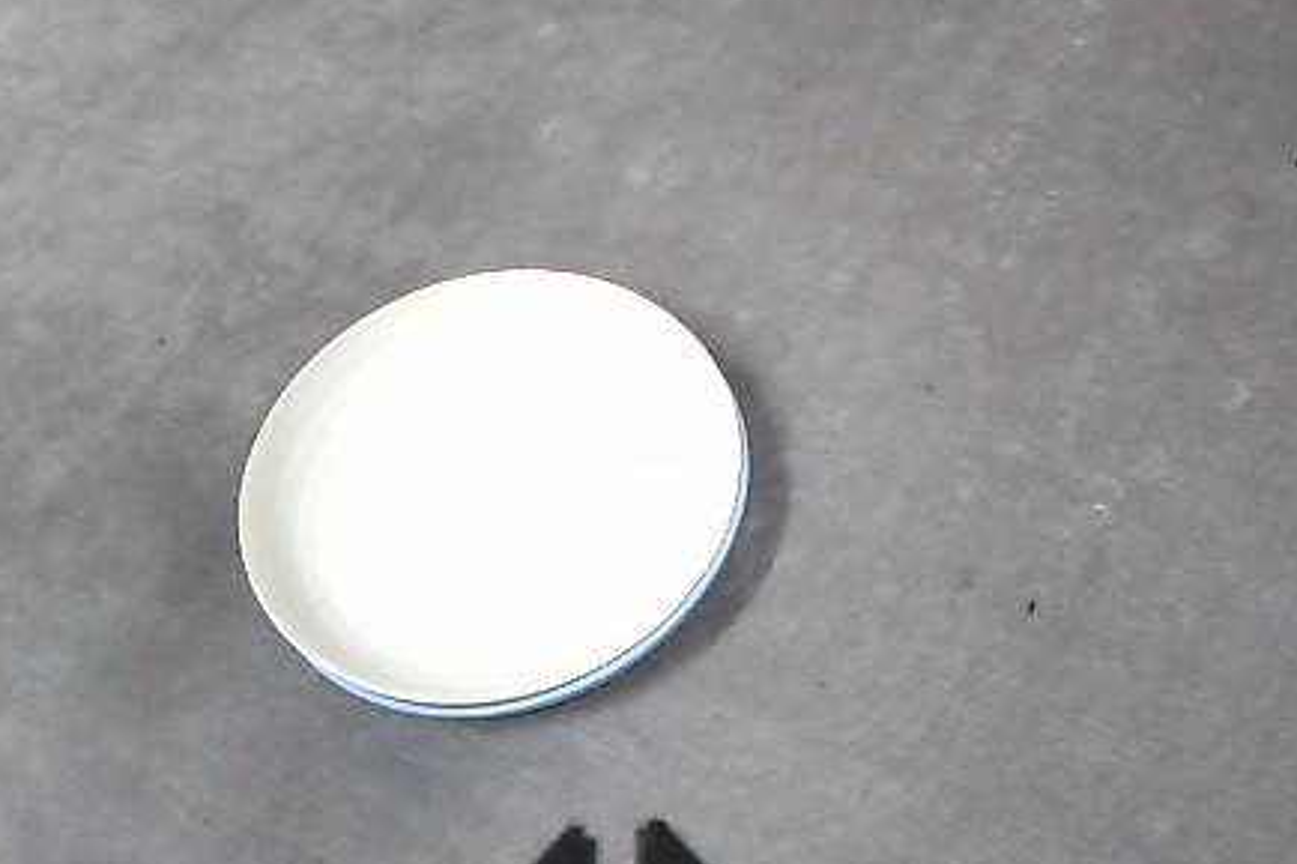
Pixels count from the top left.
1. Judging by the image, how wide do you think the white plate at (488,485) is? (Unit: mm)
roughly 203 mm
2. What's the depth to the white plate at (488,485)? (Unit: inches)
roughly 21.8 in
